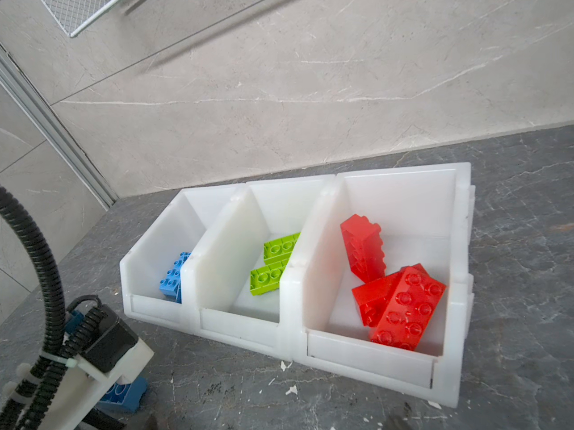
If the gripper's lateral error is its position minus the blue brick near (119, 400)'s, with leftward positive in the camera view, is that error positive or negative? negative
In standard image coordinates, is the x value of the blue brick near (119, 400) greater than half the image width? no
